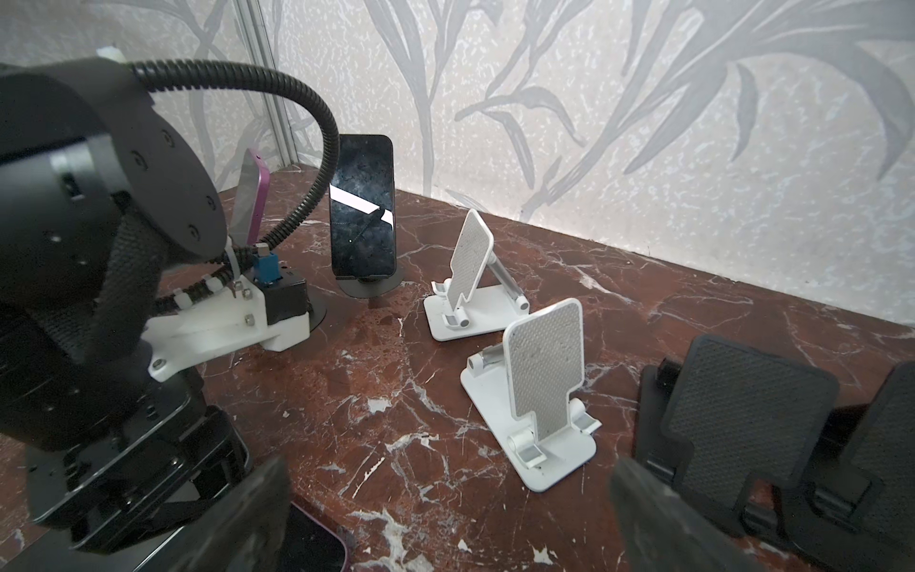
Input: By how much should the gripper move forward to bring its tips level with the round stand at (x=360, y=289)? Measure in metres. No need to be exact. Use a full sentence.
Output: Only counting the approach direction, the round stand at (x=360, y=289) is forward of the fingertip plane by 0.29 m.
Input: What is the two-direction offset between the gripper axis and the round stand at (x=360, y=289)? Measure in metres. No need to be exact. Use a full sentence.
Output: Aligning the claw with the round stand at (x=360, y=289) in the end effector's frame takes 0.11 m to the left and 0.09 m down.
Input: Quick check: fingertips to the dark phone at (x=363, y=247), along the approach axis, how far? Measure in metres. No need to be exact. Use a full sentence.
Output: The fingertips would come level with the dark phone at (x=363, y=247) after a forward move of 0.28 m.
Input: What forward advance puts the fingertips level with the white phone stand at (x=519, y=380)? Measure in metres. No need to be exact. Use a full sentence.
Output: The white phone stand at (x=519, y=380) lies ahead of the gripper tips, along the gripper axis, by 0.10 m.
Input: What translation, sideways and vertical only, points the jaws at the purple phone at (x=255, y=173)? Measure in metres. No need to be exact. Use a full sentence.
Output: Aiming the tool tip at the purple phone at (x=255, y=173) without moving forward requires 0.16 m to the left and 0.05 m up.
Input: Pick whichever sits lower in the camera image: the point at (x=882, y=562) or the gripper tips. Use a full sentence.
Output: The point at (x=882, y=562) is lower in the camera image.
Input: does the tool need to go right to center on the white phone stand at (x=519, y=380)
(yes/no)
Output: Yes.
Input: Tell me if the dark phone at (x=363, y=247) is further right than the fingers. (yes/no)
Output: No.
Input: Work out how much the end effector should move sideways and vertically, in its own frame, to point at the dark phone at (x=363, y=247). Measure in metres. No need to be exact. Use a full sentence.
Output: The sideways and vertical offset from the gripper's axis to the dark phone at (x=363, y=247) is 0.10 m to the left and 0.04 m down.
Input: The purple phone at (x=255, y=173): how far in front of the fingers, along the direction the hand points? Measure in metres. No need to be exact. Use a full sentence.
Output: Moving straight along its axis, the tool tip reaches the level of the purple phone at (x=255, y=173) after 0.21 m.
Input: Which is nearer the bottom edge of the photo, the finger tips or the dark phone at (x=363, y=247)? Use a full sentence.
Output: The finger tips are nearer the bottom of the photo than the dark phone at (x=363, y=247).
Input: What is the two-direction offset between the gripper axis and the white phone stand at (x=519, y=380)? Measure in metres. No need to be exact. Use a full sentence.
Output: The sideways and vertical offset from the gripper's axis to the white phone stand at (x=519, y=380) is 0.05 m to the right and 0.06 m down.
